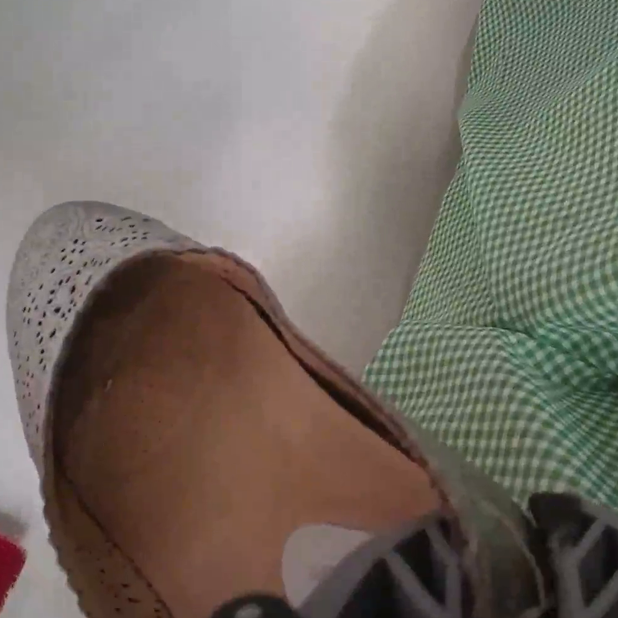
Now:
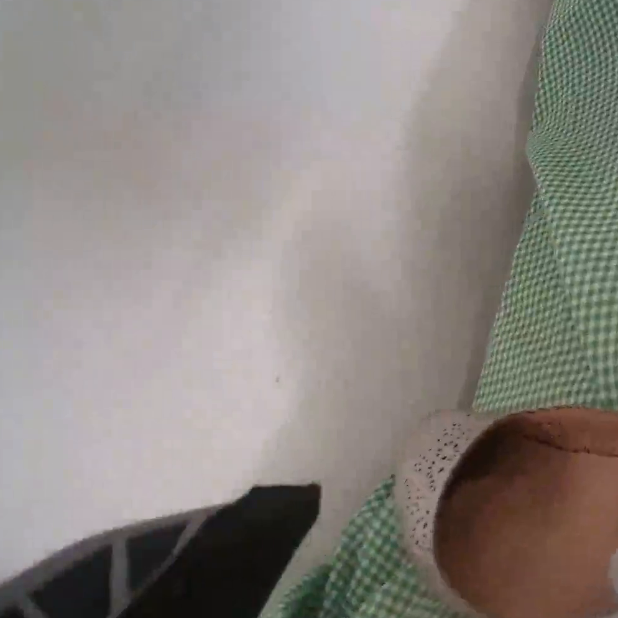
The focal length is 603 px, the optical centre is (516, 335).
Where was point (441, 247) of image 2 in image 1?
[378, 201]
